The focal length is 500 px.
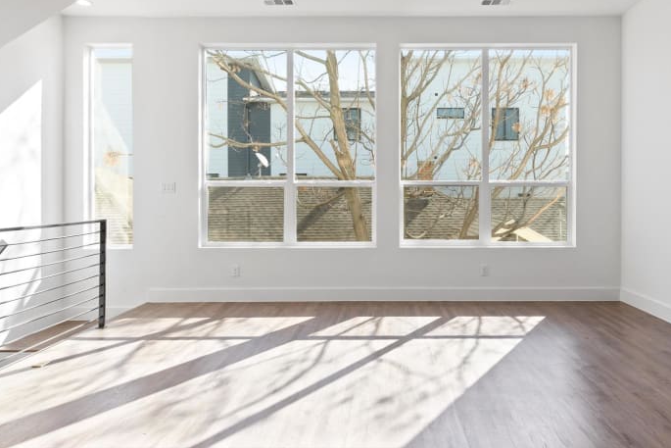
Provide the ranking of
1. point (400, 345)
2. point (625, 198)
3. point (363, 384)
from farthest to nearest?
point (625, 198) > point (400, 345) > point (363, 384)

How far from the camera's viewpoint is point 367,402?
2.87 m

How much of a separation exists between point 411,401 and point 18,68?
4.87 meters

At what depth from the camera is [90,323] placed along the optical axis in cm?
511

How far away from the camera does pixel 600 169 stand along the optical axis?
5.13 metres

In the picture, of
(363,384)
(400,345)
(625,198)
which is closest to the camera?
(363,384)

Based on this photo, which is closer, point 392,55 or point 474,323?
point 474,323

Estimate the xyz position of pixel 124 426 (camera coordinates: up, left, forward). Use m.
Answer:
(-1.01, 1.04, 2.70)

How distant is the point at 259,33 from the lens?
5464 millimetres

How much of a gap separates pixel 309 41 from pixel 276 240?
222 centimetres

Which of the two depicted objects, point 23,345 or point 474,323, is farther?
point 23,345

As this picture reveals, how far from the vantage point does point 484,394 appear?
290 cm

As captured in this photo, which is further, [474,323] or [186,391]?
[474,323]

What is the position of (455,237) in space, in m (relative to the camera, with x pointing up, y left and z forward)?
(-0.15, -1.34, 5.48)

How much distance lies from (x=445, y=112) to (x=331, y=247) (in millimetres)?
1960

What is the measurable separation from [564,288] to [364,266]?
2.18m

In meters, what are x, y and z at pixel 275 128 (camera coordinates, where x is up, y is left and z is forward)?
(1.08, 0.66, 5.67)

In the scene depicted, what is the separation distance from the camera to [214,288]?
5622mm

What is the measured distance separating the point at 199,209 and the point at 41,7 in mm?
2366

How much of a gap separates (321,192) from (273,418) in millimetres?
3213

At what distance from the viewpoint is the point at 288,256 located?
5557mm

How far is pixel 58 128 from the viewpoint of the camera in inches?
224

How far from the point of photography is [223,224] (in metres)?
5.71
